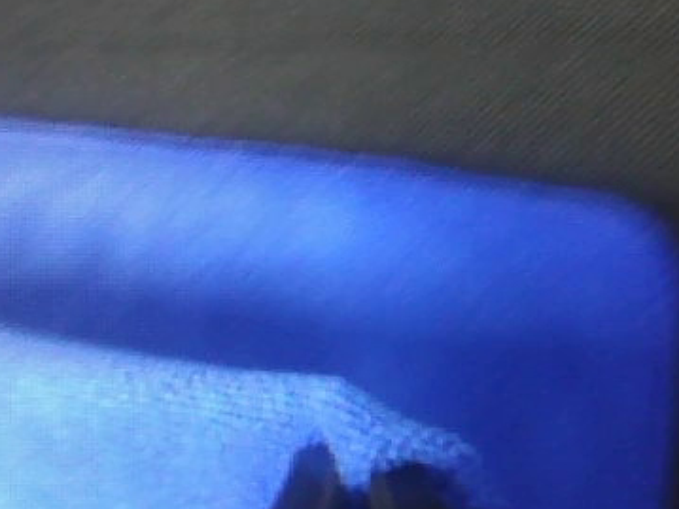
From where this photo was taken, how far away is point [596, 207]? Maybe 18.7 cm.
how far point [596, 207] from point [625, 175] Straight line: 1.2 cm.
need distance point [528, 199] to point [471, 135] Close to 2.4 cm.
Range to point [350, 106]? About 22.0 cm from the camera.
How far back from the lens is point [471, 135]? Looks like 20.7 cm.
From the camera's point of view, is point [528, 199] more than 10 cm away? Yes.
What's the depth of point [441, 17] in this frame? Estimated at 21.3 cm.
